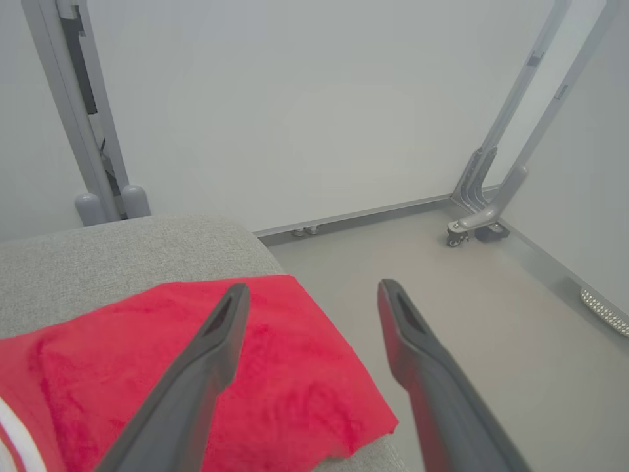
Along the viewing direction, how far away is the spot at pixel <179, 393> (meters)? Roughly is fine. 0.07 meters.
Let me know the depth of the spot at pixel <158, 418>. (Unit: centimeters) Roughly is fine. 6 centimeters.
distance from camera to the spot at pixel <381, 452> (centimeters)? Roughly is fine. 22 centimeters.
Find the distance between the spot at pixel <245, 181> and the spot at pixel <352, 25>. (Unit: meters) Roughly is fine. 0.35 meters.
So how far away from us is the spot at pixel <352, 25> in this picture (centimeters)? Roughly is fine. 57 centimeters.
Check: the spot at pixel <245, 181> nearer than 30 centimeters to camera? Nope.
